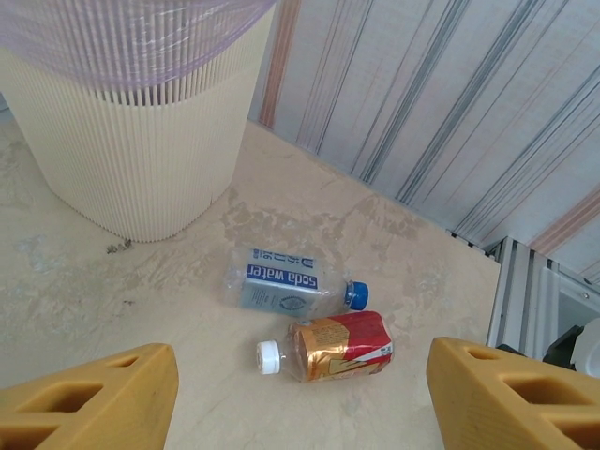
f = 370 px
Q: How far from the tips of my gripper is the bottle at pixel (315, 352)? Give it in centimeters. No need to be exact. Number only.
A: 26
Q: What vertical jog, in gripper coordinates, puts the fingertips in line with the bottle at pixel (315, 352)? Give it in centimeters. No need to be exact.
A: down by 19
